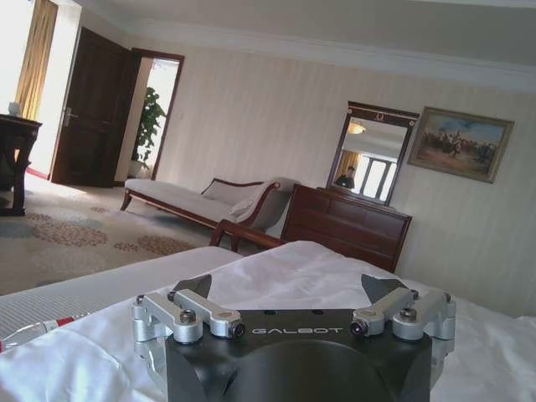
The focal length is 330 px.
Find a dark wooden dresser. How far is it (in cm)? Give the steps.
Pixel: (347, 229)
Opposite edges: (288, 208), (403, 241)
Apparent size = √((403 - 288)² + (241 - 208)²) = 120 px
Physical size ≈ 112.4 cm
Depth = focal length · physical size / apparent size = 330 · 112.4 / 120 = 309.1 cm
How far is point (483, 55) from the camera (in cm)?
298.8
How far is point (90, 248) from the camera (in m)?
2.47
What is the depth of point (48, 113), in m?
4.10
